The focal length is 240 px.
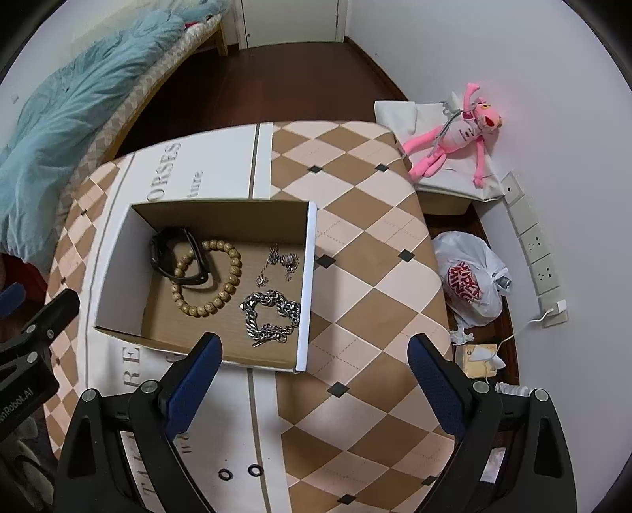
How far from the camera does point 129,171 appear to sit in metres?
0.287

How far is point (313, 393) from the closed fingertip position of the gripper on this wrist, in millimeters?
96

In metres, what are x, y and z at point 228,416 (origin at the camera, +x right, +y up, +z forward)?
(-0.078, -0.135, 0.182)

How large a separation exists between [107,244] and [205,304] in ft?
0.625

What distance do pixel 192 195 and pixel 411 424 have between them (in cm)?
34.9

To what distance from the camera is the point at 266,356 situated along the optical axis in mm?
202

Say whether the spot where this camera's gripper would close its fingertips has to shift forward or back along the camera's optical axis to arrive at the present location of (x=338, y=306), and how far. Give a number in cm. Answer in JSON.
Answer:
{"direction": "forward", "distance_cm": 9.2}

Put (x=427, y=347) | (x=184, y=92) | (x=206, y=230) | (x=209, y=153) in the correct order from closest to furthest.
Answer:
(x=427, y=347) < (x=206, y=230) < (x=209, y=153) < (x=184, y=92)

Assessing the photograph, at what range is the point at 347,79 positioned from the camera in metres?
1.160

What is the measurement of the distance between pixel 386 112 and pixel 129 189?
2.660 ft

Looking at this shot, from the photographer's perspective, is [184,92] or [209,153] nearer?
[209,153]

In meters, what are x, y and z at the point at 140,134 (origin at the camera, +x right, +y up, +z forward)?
(-1.010, 0.776, 0.980)

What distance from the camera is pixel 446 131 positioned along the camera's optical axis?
58.1cm

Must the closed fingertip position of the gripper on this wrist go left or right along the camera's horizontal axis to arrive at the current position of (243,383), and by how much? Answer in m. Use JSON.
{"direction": "left", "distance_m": 0.064}

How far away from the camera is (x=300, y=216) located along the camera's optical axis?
7.71 inches

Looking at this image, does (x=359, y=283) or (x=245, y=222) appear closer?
(x=245, y=222)

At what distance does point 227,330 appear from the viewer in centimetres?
20.9

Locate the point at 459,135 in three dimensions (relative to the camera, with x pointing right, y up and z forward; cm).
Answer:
(43.8, 40.0, 55.8)

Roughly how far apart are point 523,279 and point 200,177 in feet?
2.647

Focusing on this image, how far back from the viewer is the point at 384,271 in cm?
23.3

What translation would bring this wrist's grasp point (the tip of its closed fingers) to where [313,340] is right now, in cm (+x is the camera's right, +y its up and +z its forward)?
(-0.2, -2.7, 8.1)

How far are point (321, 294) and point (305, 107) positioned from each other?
3.765 ft

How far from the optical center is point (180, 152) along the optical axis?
29.6 cm

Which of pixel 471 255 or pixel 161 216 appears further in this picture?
pixel 471 255

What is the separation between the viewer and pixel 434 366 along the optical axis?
8.1 cm

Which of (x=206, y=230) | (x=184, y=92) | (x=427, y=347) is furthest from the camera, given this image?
(x=184, y=92)

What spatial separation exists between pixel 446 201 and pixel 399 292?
0.571 metres
